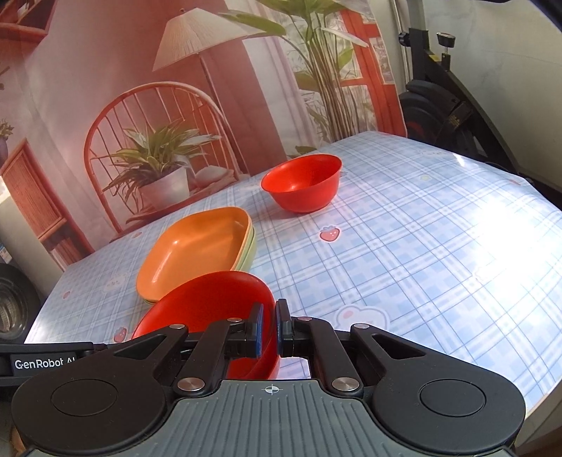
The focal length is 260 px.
<question>What's the camera depth reading for point (448,279)? Measure in cm. Roughly is fine. Leave out the unit.</question>
<answer>19</answer>
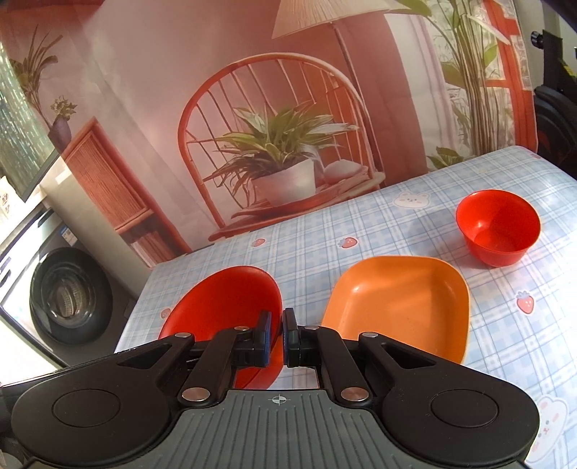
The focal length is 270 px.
<question>What's the camera depth reading for point (124,175)? Measure in cm. Roughly is fine. Leave out the unit.</question>
<answer>58</answer>
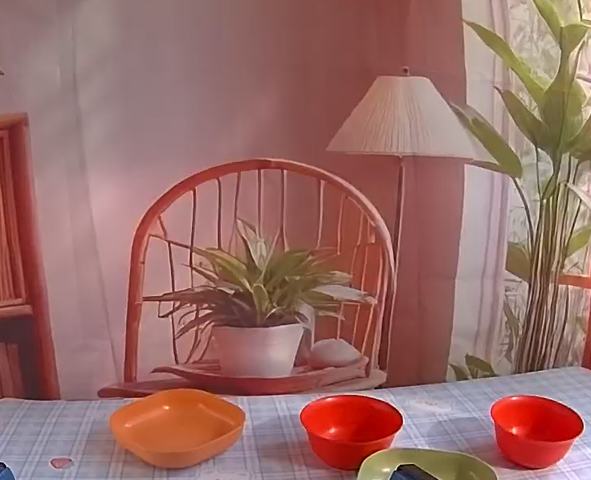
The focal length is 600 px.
<question>What's the camera depth reading for point (588,225)? Measure in cm. Roughly is fine. Leave out the unit.</question>
<answer>99</answer>
